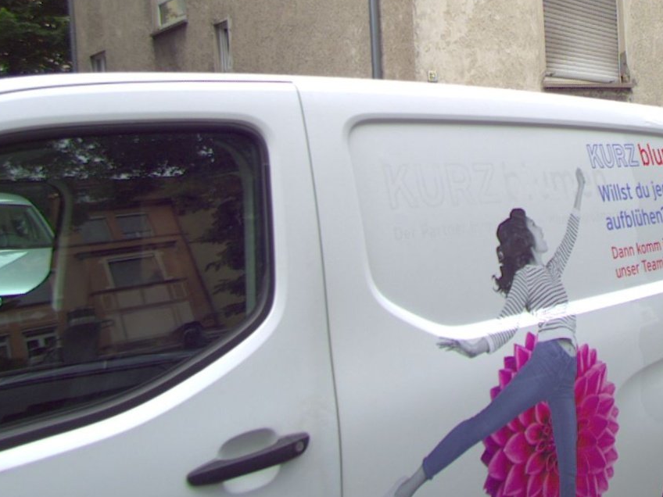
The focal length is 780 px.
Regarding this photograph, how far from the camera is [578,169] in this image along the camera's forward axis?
2.08m

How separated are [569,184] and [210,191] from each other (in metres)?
0.95

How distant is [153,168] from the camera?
5.06 feet

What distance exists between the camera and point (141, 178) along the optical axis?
59.8 inches

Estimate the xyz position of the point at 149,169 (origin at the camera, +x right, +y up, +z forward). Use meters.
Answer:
(-0.34, 0.15, 1.53)

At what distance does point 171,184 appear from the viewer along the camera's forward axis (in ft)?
5.29

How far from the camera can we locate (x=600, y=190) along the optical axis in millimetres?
2270

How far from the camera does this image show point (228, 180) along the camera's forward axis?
1.66 m

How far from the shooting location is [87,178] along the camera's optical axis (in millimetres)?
1465

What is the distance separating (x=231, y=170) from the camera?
163cm

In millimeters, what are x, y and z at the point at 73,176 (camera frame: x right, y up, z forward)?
(-456, 129, 1472)

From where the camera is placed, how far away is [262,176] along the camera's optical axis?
1726 millimetres

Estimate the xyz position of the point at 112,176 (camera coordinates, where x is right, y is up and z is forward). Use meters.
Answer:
(-0.39, 0.13, 1.46)
